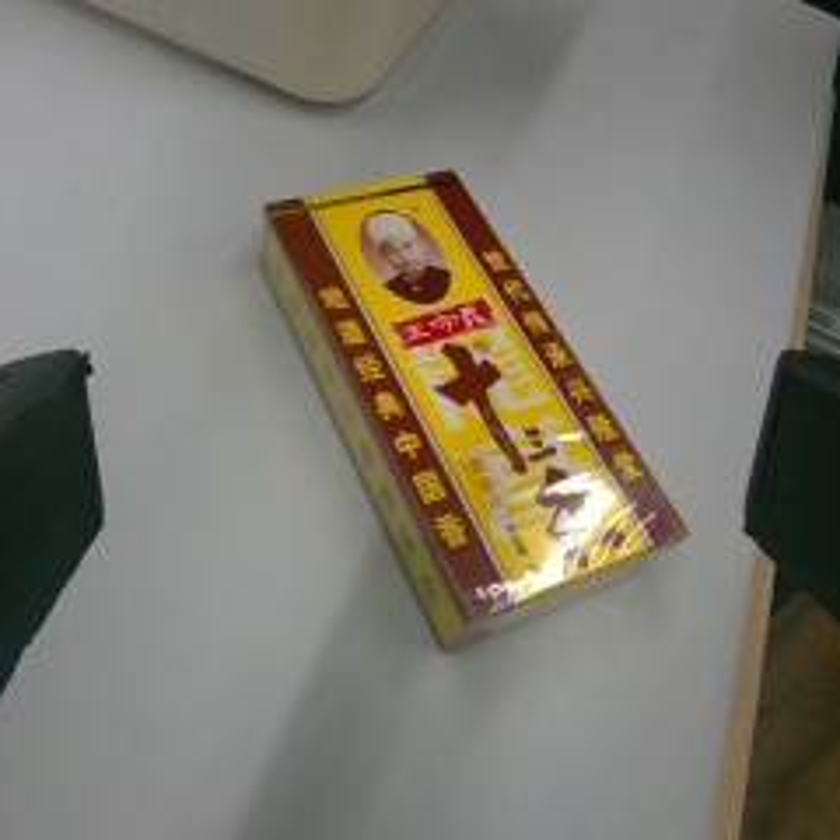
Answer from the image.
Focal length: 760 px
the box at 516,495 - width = 6.1 centimetres
